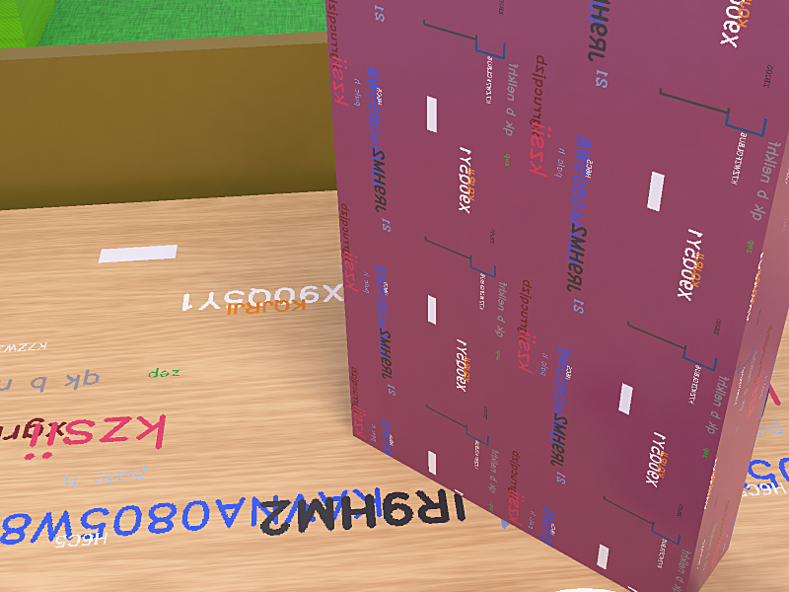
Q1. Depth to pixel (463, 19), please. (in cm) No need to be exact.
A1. 41 centimetres.

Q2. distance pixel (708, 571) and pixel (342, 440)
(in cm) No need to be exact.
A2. 20 centimetres.

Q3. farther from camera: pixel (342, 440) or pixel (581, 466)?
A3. Pixel (342, 440).

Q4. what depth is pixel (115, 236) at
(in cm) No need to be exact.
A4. 77 centimetres.

